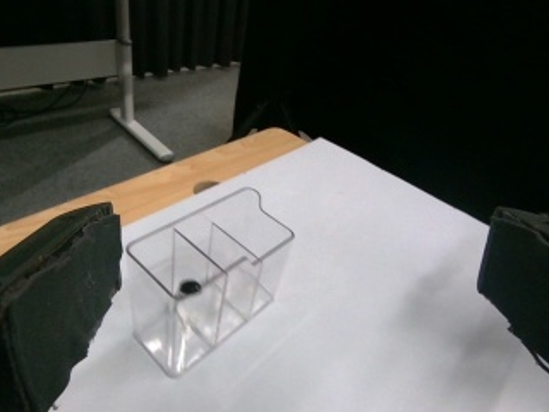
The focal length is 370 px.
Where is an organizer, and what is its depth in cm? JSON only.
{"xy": [206, 261], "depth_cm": 30.0}
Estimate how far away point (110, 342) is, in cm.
30.7
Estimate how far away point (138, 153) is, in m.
1.67
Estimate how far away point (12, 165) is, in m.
1.46
